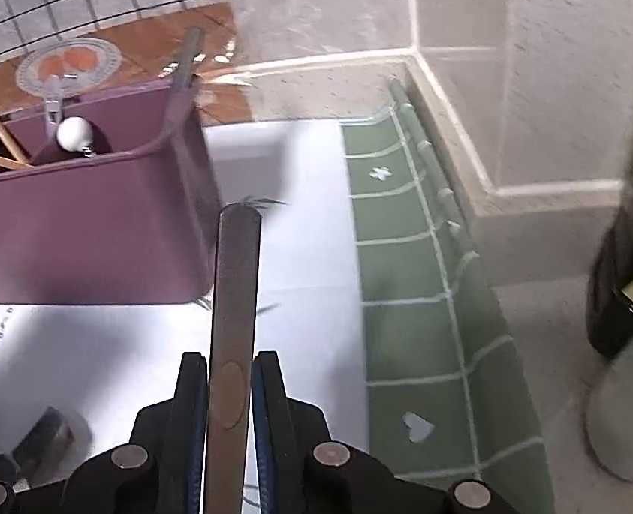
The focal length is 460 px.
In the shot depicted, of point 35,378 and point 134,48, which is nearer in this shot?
point 35,378

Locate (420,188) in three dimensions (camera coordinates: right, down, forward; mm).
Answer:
(71, -45, 307)

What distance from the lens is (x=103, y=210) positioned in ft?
0.696

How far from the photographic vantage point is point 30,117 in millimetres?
252

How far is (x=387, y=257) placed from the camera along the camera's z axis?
274mm

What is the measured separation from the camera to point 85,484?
2.51 inches

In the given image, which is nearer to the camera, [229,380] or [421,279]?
[229,380]

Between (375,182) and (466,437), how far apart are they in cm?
19.2

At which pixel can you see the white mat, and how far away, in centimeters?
(293, 219), 30.8 centimeters

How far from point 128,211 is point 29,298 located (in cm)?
12.3

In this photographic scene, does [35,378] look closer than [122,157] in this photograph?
No

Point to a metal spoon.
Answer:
(233,309)

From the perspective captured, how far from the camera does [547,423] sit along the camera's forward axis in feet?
0.633

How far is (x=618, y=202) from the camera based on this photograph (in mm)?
215

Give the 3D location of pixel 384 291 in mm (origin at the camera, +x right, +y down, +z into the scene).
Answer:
(39, 19, 257)

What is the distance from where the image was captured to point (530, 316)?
0.779ft

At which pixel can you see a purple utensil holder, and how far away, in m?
(82,234), 0.223 m

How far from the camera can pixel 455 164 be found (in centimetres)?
25.1

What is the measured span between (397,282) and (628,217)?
0.138m

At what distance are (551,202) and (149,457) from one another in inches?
8.72
